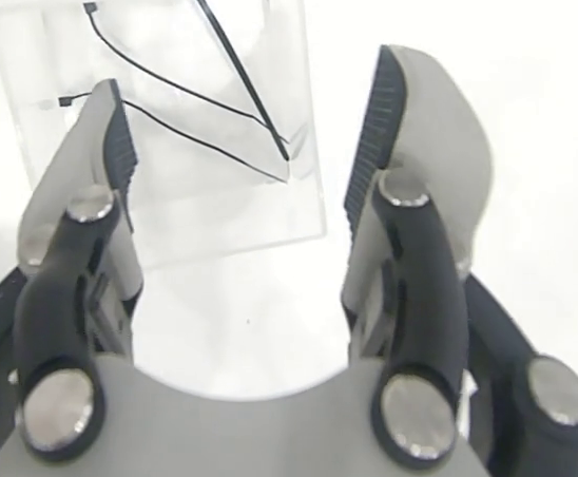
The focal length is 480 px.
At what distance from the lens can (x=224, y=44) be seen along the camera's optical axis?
6.65 inches

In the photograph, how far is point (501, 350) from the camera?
0.083 meters

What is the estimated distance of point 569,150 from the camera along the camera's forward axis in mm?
225

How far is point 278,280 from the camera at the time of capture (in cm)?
22.9

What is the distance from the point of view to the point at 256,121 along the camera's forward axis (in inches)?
7.41

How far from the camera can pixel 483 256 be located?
24.5cm

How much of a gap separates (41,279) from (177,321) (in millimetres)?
153

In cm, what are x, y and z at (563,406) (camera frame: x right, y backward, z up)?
(3.7, -8.0, -2.0)

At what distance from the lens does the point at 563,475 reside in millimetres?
77

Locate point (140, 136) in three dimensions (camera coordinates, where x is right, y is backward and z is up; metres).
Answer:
(-0.059, -0.182, 0.040)

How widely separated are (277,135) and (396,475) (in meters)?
0.144

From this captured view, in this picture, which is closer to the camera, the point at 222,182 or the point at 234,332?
the point at 222,182

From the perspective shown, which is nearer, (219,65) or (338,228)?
(219,65)

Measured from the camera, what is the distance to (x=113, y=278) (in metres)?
0.087

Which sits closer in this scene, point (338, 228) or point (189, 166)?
point (189, 166)

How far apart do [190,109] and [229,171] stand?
0.103 ft

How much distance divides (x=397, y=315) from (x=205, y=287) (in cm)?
15.6
